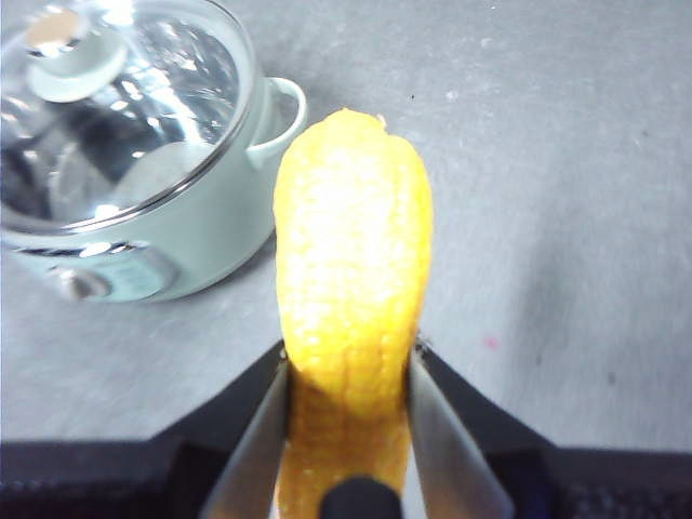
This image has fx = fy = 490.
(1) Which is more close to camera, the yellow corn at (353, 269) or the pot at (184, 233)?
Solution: The yellow corn
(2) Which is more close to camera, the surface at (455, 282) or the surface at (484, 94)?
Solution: The surface at (455, 282)
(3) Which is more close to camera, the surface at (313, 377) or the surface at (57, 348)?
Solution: The surface at (313, 377)
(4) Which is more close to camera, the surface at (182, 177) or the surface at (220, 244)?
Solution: The surface at (182, 177)
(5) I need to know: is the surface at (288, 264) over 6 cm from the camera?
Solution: Yes
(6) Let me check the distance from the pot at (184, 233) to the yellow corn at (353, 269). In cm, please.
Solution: 27.7 cm
